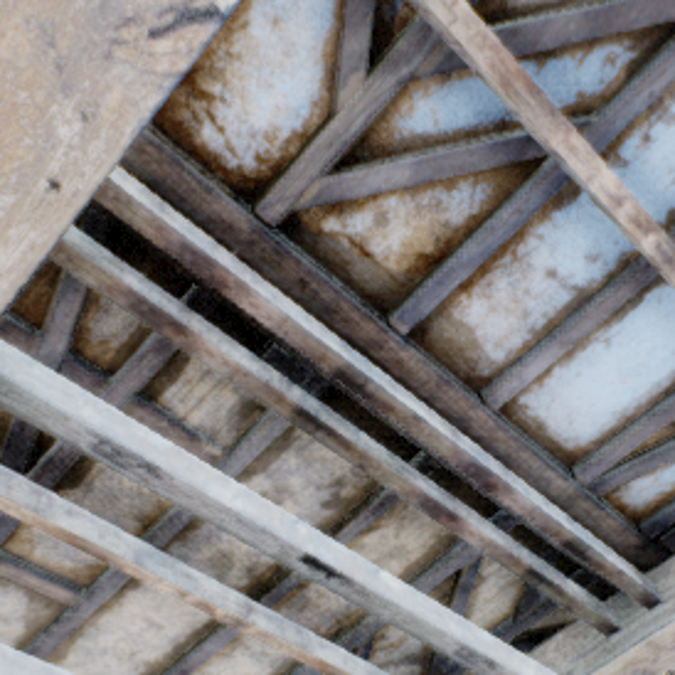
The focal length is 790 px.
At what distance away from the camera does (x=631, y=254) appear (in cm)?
244

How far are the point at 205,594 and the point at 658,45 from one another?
2.18 m

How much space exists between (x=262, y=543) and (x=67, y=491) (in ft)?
4.16

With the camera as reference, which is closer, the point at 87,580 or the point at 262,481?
the point at 262,481

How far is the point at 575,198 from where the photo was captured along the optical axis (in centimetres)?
235

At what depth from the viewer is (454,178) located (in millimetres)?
2299

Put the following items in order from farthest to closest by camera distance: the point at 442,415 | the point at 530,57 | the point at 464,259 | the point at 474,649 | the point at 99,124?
the point at 442,415
the point at 464,259
the point at 530,57
the point at 474,649
the point at 99,124

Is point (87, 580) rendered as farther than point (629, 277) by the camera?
Yes

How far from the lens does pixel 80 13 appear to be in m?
1.14

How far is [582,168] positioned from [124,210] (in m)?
1.13

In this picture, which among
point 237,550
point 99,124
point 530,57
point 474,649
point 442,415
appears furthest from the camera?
point 237,550

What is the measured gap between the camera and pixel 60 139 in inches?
47.8

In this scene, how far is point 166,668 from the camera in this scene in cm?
327

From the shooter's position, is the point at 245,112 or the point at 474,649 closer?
the point at 474,649

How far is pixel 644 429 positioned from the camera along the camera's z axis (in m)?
2.74

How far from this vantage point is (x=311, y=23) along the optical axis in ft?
6.87

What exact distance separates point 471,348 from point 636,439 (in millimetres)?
742

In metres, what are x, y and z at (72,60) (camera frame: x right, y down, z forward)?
(-0.35, -0.36, 1.17)

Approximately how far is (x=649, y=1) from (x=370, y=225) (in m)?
0.90

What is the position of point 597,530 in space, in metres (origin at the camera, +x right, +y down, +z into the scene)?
(1.03, 0.77, 2.96)

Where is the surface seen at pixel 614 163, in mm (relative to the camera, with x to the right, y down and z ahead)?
(799, -477, 2303)

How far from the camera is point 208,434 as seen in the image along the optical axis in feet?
8.81

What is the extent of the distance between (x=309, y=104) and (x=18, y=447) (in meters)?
1.43
